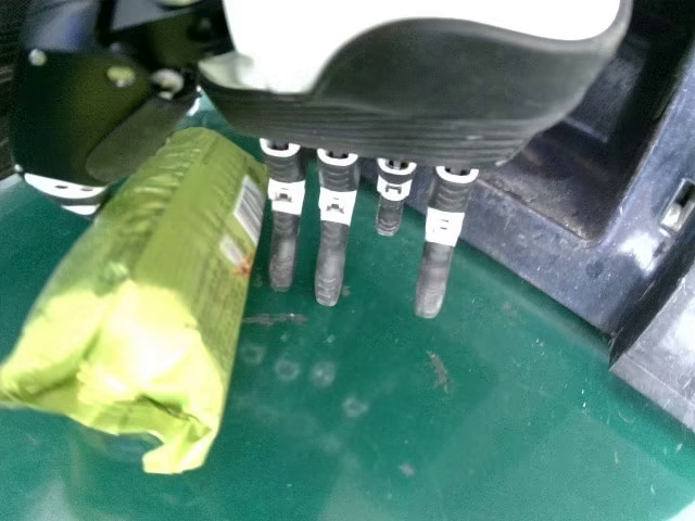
<question>Which is further off, the spot at (x=519, y=461) or the spot at (x=637, y=357)?</question>
<answer>the spot at (x=637, y=357)</answer>
<question>What's the camera depth reading for the spot at (x=569, y=422)?</question>
<answer>161 millimetres</answer>
<question>Which of the two, the spot at (x=475, y=488) or the spot at (x=310, y=366), is further from the camera?</question>
<answer>the spot at (x=310, y=366)</answer>
<question>Not the pixel distance, the real one: how far is the spot at (x=508, y=212) from the spot at (x=637, y=357)?</question>
<answer>104 millimetres</answer>
<question>Of the spot at (x=508, y=212) and the spot at (x=251, y=440), which is a longer way from the camera?</question>
<answer>the spot at (x=508, y=212)</answer>
